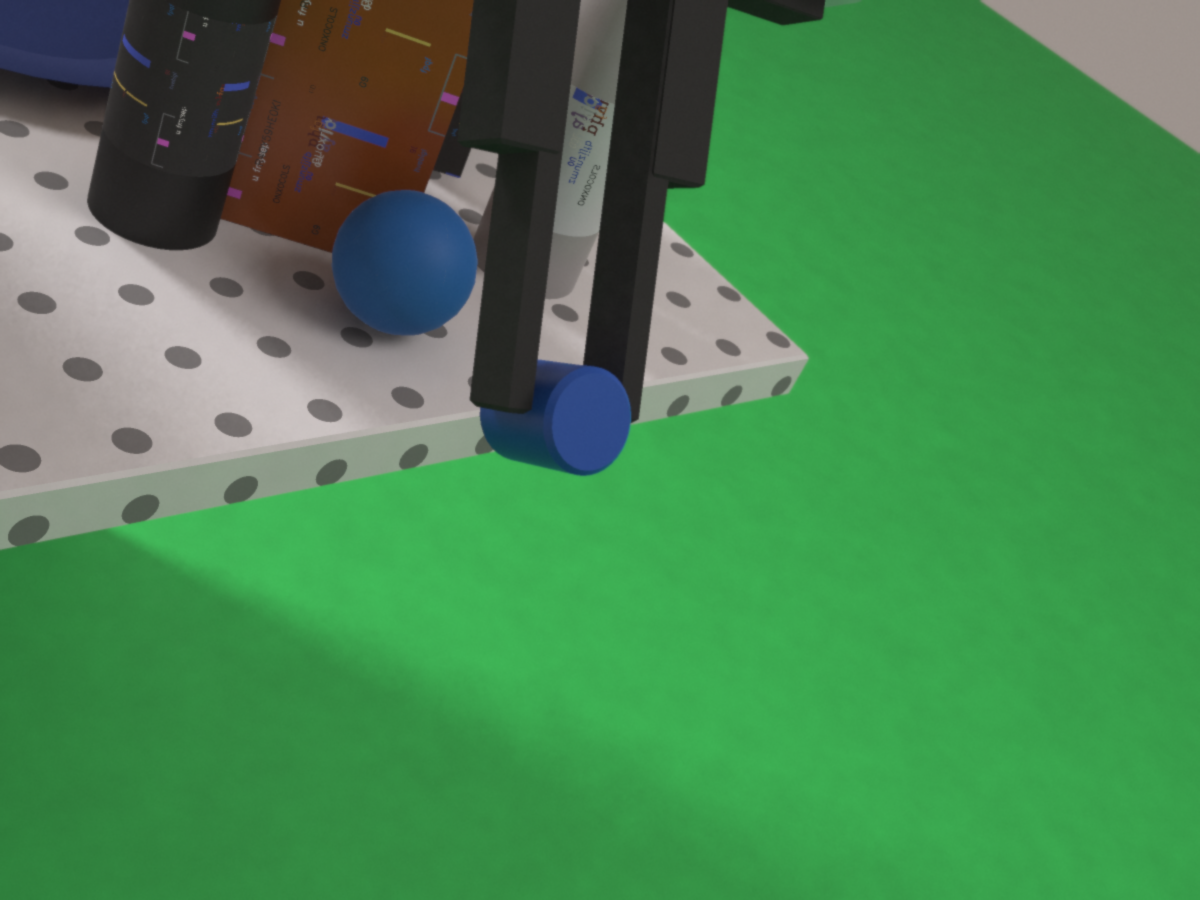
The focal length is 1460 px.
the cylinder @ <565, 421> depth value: 333 millimeters
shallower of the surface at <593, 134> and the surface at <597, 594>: the surface at <593, 134>
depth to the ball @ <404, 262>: 640 millimeters
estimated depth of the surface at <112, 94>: 637 millimeters
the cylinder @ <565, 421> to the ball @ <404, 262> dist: 326 millimeters
